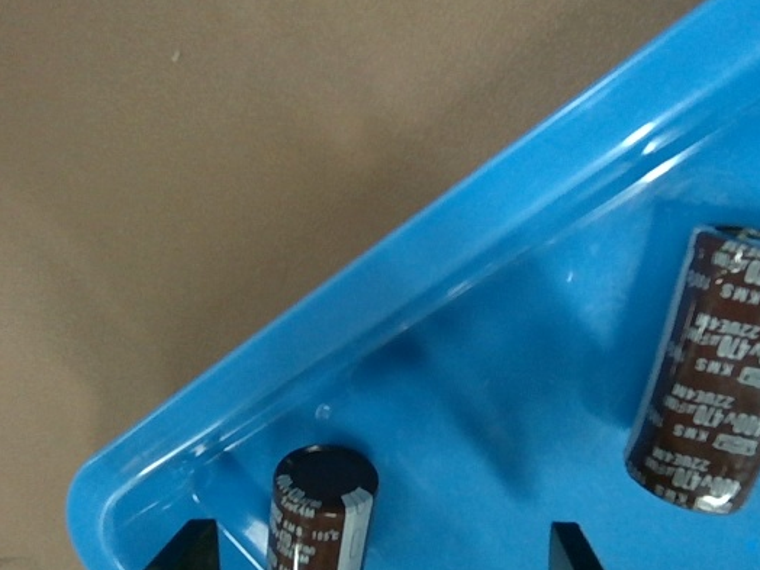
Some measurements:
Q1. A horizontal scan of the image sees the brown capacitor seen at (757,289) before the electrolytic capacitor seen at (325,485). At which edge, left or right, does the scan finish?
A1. left

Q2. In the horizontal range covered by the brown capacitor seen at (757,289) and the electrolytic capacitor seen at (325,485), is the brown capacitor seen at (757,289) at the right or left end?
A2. right

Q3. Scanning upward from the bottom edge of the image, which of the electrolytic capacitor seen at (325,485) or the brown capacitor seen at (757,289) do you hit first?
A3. the electrolytic capacitor

